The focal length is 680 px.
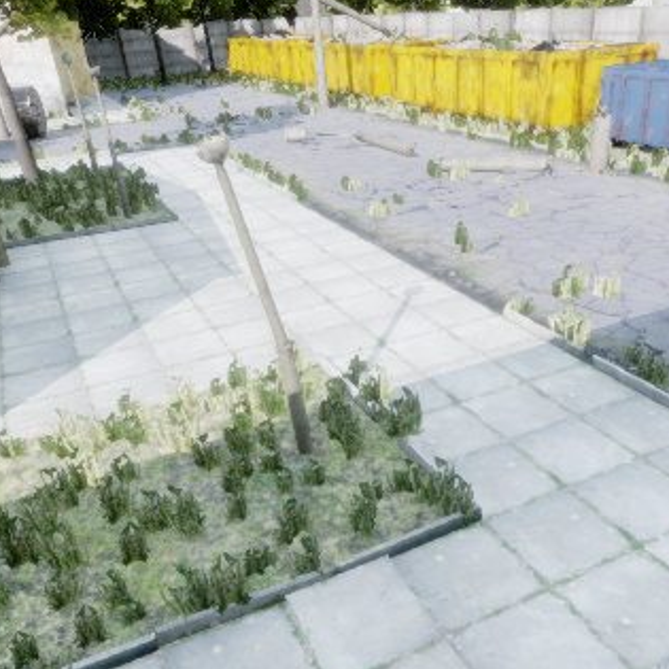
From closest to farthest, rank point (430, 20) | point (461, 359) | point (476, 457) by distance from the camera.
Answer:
1. point (476, 457)
2. point (461, 359)
3. point (430, 20)

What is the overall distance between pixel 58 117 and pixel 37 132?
22.6 feet

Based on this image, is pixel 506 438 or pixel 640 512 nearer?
pixel 640 512

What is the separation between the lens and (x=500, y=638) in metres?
4.89

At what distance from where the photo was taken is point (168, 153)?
1027 inches

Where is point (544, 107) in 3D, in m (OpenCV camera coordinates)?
(7.40, -7.74, 24.02)

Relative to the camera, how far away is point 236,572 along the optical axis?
5.46 meters

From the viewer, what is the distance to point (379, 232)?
49.6 feet

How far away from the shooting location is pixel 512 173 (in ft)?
64.1

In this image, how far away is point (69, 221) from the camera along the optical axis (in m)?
16.4

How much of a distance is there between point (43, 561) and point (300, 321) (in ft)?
18.3

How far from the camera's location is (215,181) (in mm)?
21147

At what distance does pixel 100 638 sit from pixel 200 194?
15.8 meters

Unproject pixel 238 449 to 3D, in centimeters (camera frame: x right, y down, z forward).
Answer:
(-95, 121, 702)

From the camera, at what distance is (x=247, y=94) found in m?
43.9

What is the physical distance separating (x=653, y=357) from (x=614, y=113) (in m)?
16.1

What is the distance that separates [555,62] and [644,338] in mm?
17382

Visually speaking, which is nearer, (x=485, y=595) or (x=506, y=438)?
(x=485, y=595)

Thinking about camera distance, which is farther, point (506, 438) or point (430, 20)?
point (430, 20)

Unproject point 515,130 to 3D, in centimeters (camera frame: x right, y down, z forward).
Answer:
(639, -695, 2411)

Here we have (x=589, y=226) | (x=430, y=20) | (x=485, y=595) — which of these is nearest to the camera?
(x=485, y=595)

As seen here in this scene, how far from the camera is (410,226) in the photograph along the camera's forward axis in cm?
1540

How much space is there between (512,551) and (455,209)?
11815 mm
